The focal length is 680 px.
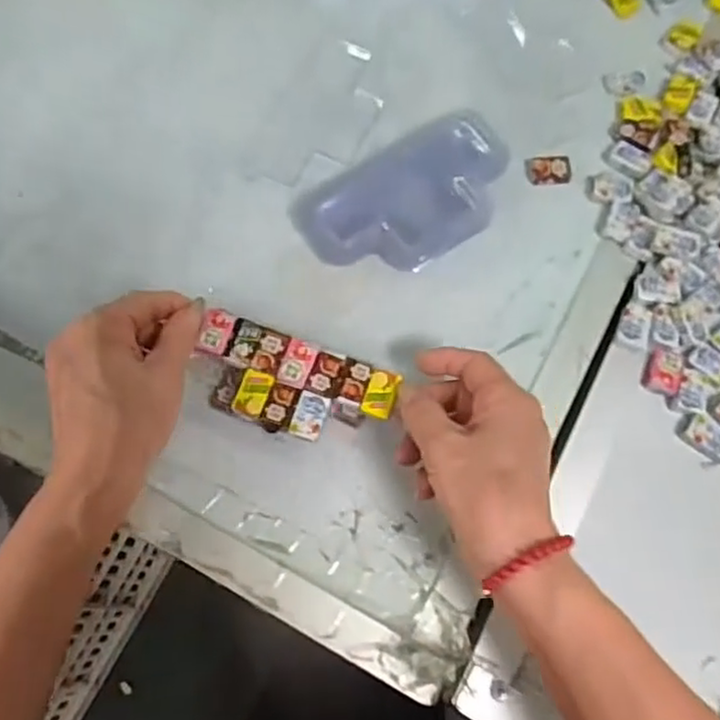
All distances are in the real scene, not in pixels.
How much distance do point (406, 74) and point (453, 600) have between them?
353 millimetres

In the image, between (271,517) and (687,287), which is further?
(687,287)

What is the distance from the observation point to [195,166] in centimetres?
46.8

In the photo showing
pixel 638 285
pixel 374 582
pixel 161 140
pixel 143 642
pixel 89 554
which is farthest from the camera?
pixel 143 642

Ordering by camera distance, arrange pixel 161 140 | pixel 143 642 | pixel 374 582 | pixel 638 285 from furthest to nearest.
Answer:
1. pixel 143 642
2. pixel 161 140
3. pixel 638 285
4. pixel 374 582

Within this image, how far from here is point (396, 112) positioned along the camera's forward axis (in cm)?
47.6

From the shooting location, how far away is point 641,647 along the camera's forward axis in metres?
0.274

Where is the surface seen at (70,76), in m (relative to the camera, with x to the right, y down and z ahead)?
(-0.207, -0.202, 0.493)

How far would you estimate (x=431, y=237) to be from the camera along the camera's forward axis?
1.423 ft

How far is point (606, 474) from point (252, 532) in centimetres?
20.6

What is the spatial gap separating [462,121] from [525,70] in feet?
0.236

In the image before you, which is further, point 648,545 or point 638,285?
point 638,285

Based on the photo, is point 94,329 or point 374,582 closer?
point 94,329

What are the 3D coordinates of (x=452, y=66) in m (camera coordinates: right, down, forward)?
(0.065, -0.208, 0.495)

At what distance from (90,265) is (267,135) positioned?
148 millimetres

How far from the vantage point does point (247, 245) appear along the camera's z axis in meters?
0.449

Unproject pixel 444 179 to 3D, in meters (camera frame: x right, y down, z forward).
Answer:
(0.055, -0.118, 0.451)

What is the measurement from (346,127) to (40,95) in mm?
221

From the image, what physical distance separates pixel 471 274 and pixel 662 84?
0.210 metres

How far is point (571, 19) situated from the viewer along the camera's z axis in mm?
519

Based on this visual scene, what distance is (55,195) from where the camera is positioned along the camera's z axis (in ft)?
1.511

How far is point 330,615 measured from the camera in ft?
1.178

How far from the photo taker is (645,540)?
1.239 ft
